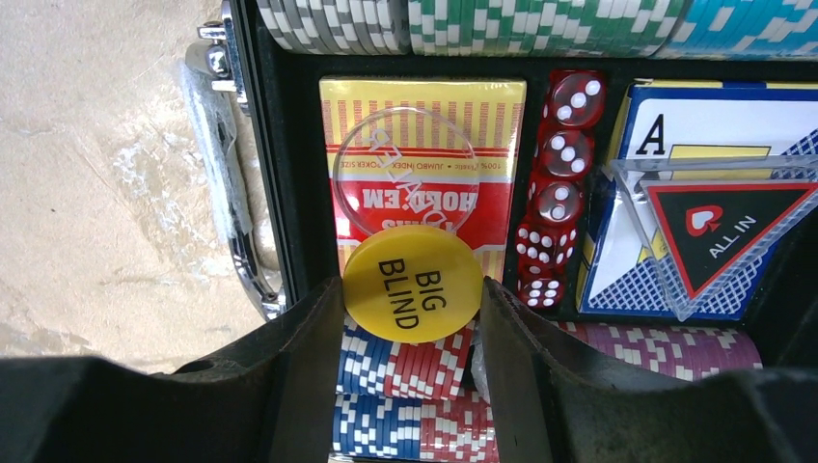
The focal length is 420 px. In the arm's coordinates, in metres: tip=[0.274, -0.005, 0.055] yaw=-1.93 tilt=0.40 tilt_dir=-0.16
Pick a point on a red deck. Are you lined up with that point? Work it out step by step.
Red deck: at (424, 106)
Spot straight below the gripper: (411, 311)
Offset right in the picture: about 0.003 m
Offset up in the picture: about 0.068 m
Picture right, in the arm's axes = (cos(yaw), sin(yaw)) = (cos(-1.93), sin(-1.93)) = (-0.352, -0.936)
Picture up, in the arm's axes = (-sin(yaw), cos(yaw)) = (0.936, -0.352)
Move = offset right * picture right + offset up * picture up = 0.003 * (-0.352, -0.936) + 0.068 * (0.936, -0.352) = (0.063, -0.027) m
Goal = tip + move = (0.274, -0.005) + (0.063, -0.027) = (0.337, -0.032) m
Distance to move = sqrt(0.063^2 + (-0.027)^2) = 0.069 m
Lined up (within 0.02 m)? 0.069 >= 0.02, so no
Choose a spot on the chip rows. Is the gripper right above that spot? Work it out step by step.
Chip rows: at (405, 386)
Spot straight below the gripper: (411, 311)
Offset right in the picture: about -0.003 m
Offset up in the picture: about -0.043 m
Picture right, in the arm's axes = (cos(yaw), sin(yaw)) = (cos(-1.93), sin(-1.93)) = (-0.352, -0.936)
Picture up, in the arm's axes = (-sin(yaw), cos(yaw)) = (0.936, -0.352)
Move = offset right * picture right + offset up * picture up = -0.003 * (-0.352, -0.936) + (-0.043) * (0.936, -0.352) = (-0.039, 0.018) m
Goal = tip + move = (0.274, -0.005) + (-0.039, 0.018) = (0.235, 0.013) m
Distance to move = sqrt((-0.039)^2 + 0.018^2) = 0.043 m
Lined up (within 0.02 m)? 0.043 >= 0.02, so no
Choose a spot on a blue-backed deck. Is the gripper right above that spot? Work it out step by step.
Blue-backed deck: at (675, 125)
Spot straight below the gripper: (411, 311)
Offset right in the picture: about 0.083 m
Offset up in the picture: about 0.063 m
Picture right, in the arm's axes = (cos(yaw), sin(yaw)) = (cos(-1.93), sin(-1.93)) = (-0.352, -0.936)
Picture up, in the arm's axes = (-sin(yaw), cos(yaw)) = (0.936, -0.352)
Move = offset right * picture right + offset up * picture up = 0.083 * (-0.352, -0.936) + 0.063 * (0.936, -0.352) = (0.030, -0.100) m
Goal = tip + move = (0.274, -0.005) + (0.030, -0.100) = (0.304, -0.105) m
Distance to move = sqrt(0.030^2 + (-0.100)^2) = 0.104 m
Lined up (within 0.02 m)? 0.104 >= 0.02, so no
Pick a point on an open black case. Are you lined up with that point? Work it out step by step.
Open black case: at (289, 164)
Spot straight below the gripper: (411, 311)
Offset right in the picture: about -0.038 m
Offset up in the picture: about 0.051 m
Picture right, in the arm's axes = (cos(yaw), sin(yaw)) = (cos(-1.93), sin(-1.93)) = (-0.352, -0.936)
Picture up, in the arm's axes = (-sin(yaw), cos(yaw)) = (0.936, -0.352)
Move = offset right * picture right + offset up * picture up = -0.038 * (-0.352, -0.936) + 0.051 * (0.936, -0.352) = (0.061, 0.018) m
Goal = tip + move = (0.274, -0.005) + (0.061, 0.018) = (0.335, 0.013) m
Distance to move = sqrt(0.061^2 + 0.018^2) = 0.064 m
Lined up (within 0.02 m)? 0.064 >= 0.02, so no
